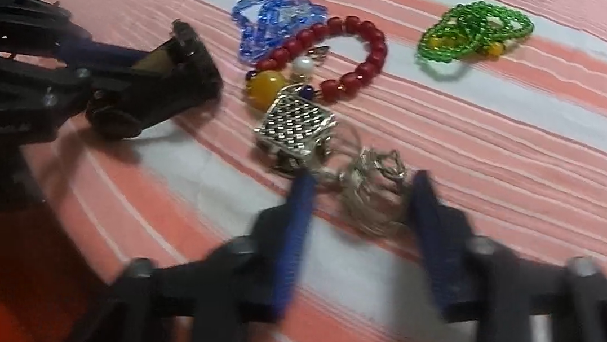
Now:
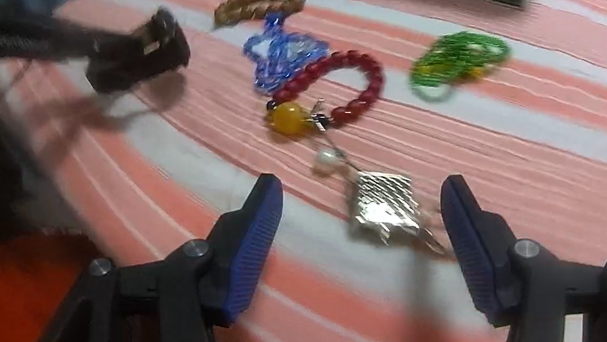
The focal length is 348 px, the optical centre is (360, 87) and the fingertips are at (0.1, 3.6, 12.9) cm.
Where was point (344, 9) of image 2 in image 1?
out of view
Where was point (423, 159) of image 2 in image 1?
[427, 150]
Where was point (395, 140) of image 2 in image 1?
[395, 123]
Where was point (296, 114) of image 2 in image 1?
[278, 85]
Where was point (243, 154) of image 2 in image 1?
[216, 135]
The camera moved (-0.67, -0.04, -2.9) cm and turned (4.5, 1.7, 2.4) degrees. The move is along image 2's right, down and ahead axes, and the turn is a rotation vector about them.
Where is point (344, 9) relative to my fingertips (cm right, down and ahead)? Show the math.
In image 1: out of view, so can't triangulate
Estimated depth ≈ 28.7 cm
Right of the camera = (x - centre x) · depth / focal length = (344 - 360) · 28.7 / 348 = -1.3 cm
Down from the camera = (y - centre y) · depth / focal length = (9 - 87) · 28.7 / 348 = -6.4 cm
Offset = (right, down, depth) - fingertips = (-1.3, -6.4, 28.7) - (0.1, 3.6, 12.9) = (-1.4, -10.0, 15.8) cm
Between the fingers? no
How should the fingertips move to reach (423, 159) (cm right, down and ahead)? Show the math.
In image 1: (427, 150)
Lens distortion: too large to triangulate
Estimated depth ≈ 16.6 cm
Right of the camera ≈ 3.1 cm
Down from the camera ≈ 3.6 cm
Offset = (right, down, depth) - fingertips = (3.1, 3.6, 16.6) - (0.1, 3.6, 12.9) = (3.0, 0.0, 3.7) cm
Between the fingers? no
